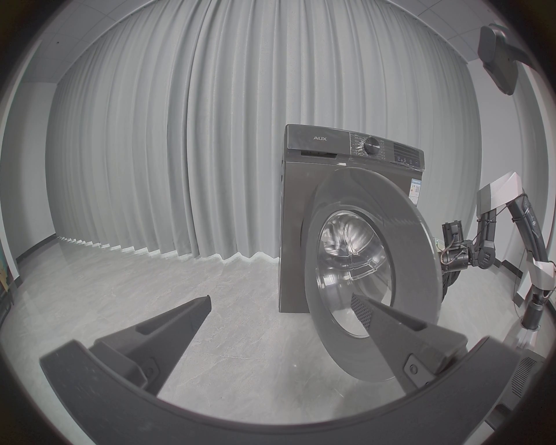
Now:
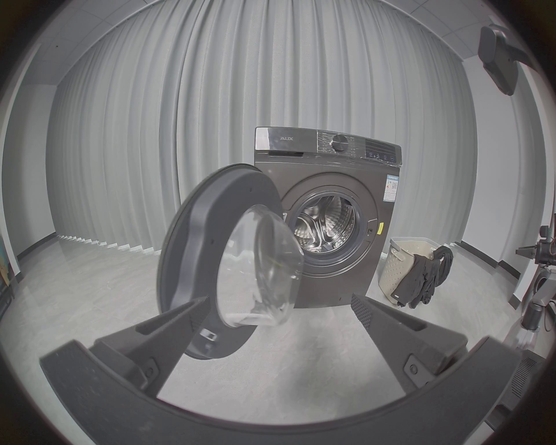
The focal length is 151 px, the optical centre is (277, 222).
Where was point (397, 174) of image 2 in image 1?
[420, 178]
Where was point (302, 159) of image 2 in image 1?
[335, 161]
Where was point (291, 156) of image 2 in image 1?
[325, 157]
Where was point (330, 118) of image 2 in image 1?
[346, 119]
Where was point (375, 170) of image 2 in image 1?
[402, 174]
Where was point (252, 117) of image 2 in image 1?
[267, 116]
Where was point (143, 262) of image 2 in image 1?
[149, 266]
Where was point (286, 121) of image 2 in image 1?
[302, 121]
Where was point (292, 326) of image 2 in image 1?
[316, 332]
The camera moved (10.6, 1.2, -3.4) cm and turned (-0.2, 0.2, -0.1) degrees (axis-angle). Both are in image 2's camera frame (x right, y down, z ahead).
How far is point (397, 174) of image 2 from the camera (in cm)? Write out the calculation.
Match in image 1: (420, 178)
Lens distortion: too large to triangulate
Depth ~ 50.6 cm
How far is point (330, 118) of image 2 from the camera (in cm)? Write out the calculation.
Match in image 1: (346, 119)
Lens distortion: too large to triangulate
Depth ~ 91.7 cm
